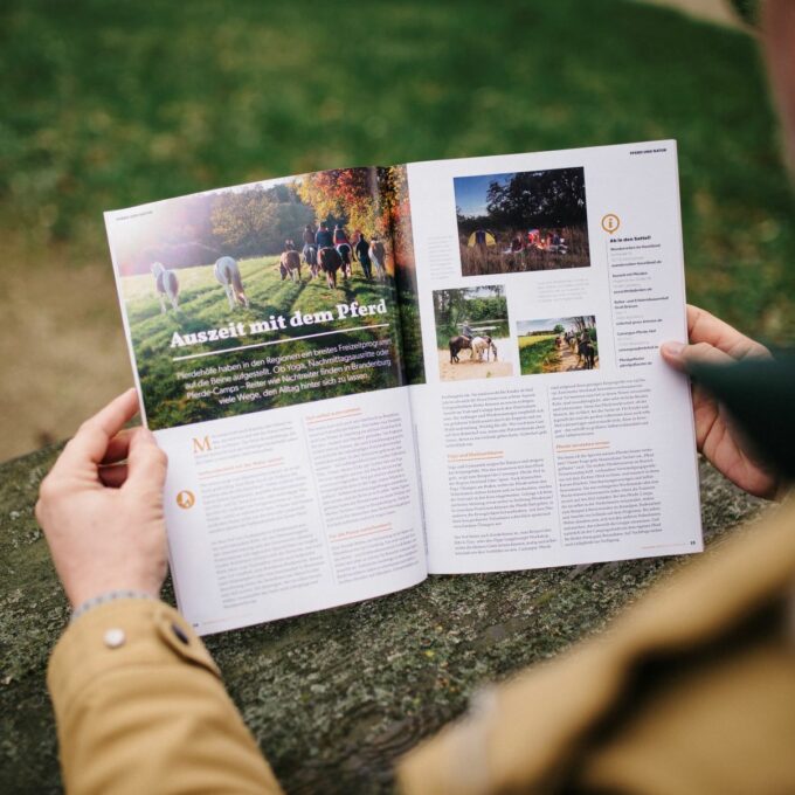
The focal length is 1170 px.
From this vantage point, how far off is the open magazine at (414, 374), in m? 0.860 m.
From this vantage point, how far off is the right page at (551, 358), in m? 0.859 m.
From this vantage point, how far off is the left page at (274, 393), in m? 0.832 m.
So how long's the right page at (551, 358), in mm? 301 mm.
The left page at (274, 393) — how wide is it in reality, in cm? 18.4 cm.
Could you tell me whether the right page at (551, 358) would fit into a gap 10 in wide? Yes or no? Yes.
